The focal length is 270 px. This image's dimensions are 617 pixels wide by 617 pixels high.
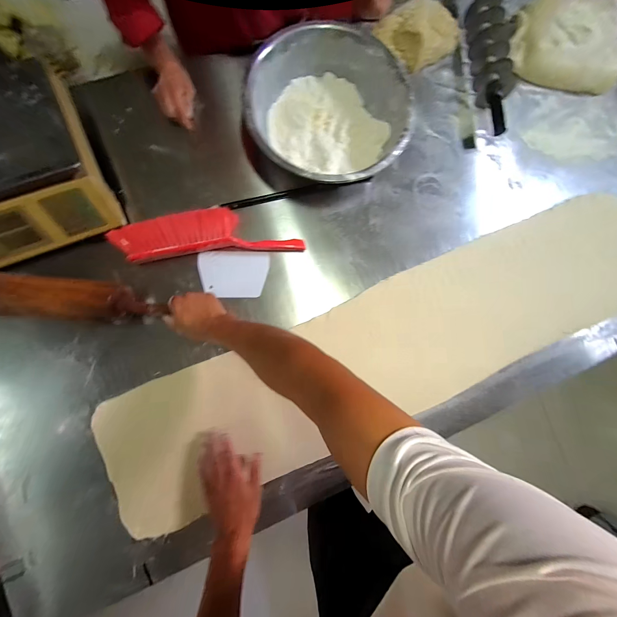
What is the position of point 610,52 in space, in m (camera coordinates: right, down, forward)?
(0.790, -0.668, 0.692)

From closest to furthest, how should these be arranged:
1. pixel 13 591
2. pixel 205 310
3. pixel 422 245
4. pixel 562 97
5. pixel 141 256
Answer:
1. pixel 205 310
2. pixel 141 256
3. pixel 422 245
4. pixel 562 97
5. pixel 13 591

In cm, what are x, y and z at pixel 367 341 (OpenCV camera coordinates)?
(13.1, 7.3, 59.0)

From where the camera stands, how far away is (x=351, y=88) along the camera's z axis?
653mm

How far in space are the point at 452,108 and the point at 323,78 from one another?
13.72 inches

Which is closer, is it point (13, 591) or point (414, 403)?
point (414, 403)

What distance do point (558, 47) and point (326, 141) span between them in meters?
0.67

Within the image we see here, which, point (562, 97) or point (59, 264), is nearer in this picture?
point (59, 264)

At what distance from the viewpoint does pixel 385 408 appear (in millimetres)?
256

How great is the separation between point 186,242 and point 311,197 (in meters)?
0.30

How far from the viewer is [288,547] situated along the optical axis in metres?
1.37

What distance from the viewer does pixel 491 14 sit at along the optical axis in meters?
0.65

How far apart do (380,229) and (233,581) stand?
715mm

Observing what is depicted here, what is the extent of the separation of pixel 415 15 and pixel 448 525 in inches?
37.36

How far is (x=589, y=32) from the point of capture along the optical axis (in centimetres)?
68.4

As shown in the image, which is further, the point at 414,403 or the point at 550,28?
the point at 550,28

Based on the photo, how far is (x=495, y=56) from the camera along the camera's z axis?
0.67m

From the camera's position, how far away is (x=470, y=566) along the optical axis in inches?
5.40

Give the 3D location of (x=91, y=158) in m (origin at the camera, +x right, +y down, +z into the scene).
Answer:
(-0.437, -0.302, 0.537)

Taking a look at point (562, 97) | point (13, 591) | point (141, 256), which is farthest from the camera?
point (13, 591)

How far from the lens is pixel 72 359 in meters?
0.54

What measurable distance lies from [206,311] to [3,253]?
463 millimetres

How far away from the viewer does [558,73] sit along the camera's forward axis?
711 mm
